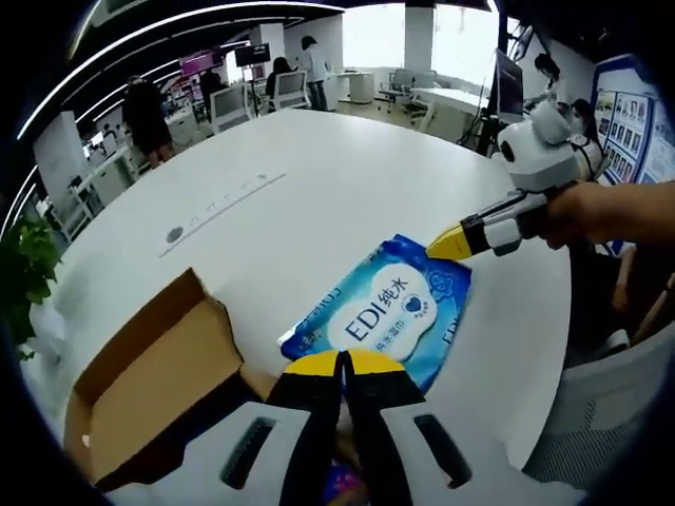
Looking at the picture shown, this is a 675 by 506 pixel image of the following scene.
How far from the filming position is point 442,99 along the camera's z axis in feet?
5.043

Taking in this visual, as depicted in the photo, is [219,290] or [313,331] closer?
[313,331]

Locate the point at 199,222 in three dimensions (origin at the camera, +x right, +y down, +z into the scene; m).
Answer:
(-0.260, -0.051, 0.336)

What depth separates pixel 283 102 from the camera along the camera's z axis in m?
2.244

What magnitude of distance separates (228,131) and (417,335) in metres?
0.973

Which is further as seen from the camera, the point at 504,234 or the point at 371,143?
the point at 371,143

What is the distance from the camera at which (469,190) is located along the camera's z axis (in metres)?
0.380

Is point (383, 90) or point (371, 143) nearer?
point (371, 143)

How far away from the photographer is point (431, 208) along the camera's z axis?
340mm

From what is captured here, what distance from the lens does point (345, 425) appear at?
5.88 inches

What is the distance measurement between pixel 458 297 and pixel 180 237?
421mm

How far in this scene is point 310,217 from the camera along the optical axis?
0.329 metres

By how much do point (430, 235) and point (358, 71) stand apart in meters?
5.192

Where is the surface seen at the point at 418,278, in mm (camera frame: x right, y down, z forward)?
(72, 27, 213)

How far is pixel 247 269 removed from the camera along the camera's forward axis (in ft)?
0.878

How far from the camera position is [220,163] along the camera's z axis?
0.500 meters

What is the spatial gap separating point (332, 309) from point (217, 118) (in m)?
2.507
